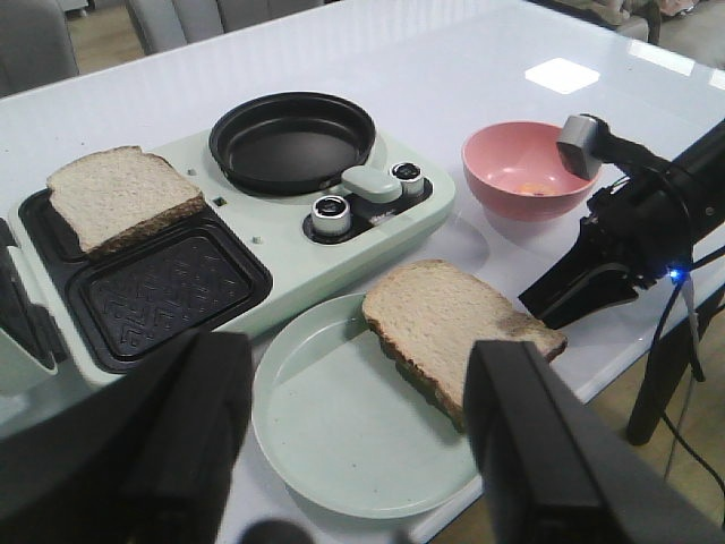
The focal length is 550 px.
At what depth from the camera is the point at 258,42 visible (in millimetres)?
909

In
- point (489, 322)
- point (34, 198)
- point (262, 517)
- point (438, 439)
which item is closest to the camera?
point (262, 517)

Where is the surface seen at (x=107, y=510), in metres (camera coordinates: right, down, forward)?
(-0.033, 0.034, 0.072)

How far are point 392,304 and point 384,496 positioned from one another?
0.460 feet

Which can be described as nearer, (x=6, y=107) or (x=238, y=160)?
(x=238, y=160)

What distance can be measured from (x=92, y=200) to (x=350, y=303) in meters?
0.250

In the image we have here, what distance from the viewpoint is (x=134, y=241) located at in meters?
0.474

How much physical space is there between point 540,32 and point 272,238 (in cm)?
66.4

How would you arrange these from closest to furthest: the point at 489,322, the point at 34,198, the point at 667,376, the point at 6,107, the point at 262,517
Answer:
the point at 262,517
the point at 489,322
the point at 34,198
the point at 6,107
the point at 667,376

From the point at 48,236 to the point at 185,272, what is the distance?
13.6 cm

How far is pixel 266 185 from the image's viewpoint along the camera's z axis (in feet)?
1.671

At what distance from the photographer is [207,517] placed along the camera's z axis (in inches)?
3.28

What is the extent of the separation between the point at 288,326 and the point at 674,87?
64.5 centimetres

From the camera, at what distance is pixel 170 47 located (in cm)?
124.1

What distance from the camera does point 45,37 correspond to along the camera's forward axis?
1.094 metres

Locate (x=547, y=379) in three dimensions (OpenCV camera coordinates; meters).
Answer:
(0.032, 0.023, 0.097)

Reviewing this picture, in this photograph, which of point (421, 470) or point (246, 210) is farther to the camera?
point (246, 210)

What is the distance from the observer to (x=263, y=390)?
16.45 inches

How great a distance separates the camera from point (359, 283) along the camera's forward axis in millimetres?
513

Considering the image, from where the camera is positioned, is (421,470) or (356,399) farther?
(356,399)

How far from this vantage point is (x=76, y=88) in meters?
0.798

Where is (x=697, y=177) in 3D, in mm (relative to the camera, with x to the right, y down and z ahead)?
(228, -47, 383)

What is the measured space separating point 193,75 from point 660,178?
66.6 centimetres
